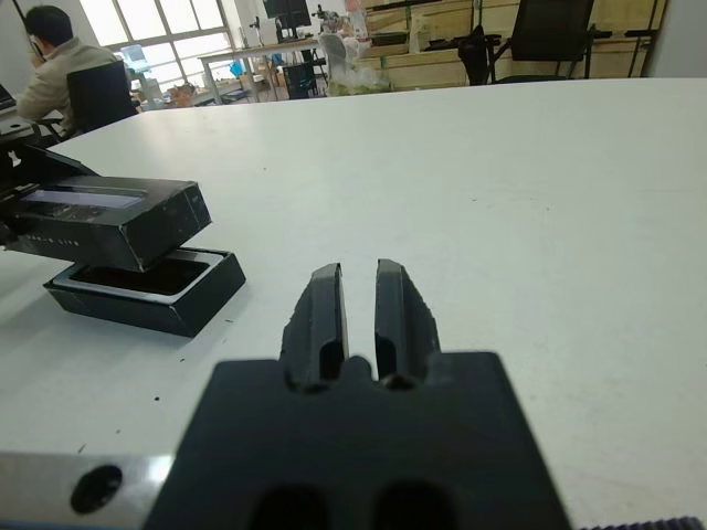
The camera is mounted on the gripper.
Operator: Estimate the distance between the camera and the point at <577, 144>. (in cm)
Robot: 30.6cm
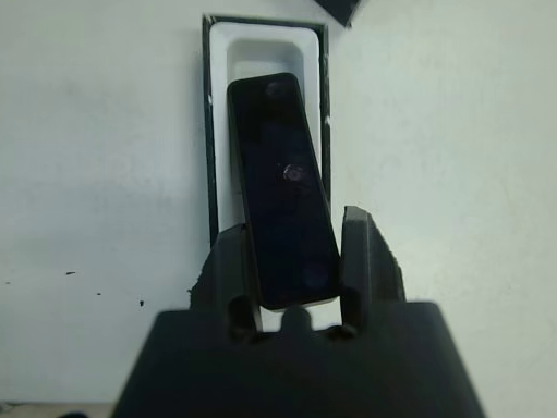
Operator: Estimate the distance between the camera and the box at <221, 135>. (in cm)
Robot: 13.0cm
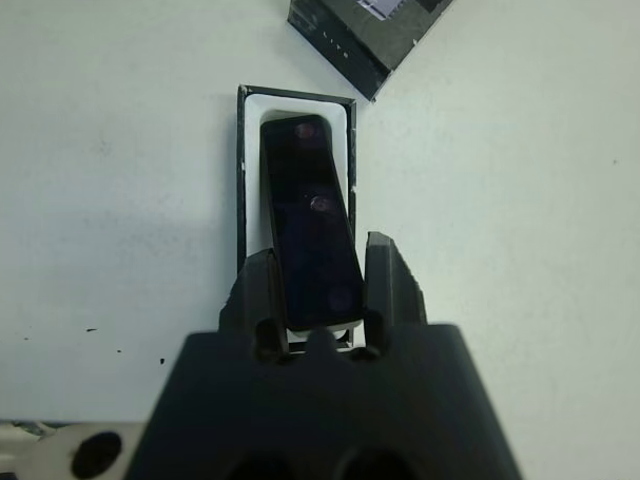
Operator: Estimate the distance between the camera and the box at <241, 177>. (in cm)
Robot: 12.8cm
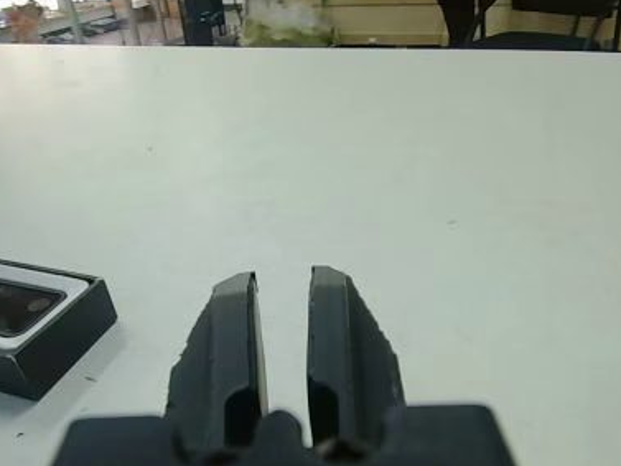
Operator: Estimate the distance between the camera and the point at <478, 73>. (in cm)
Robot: 53.8cm
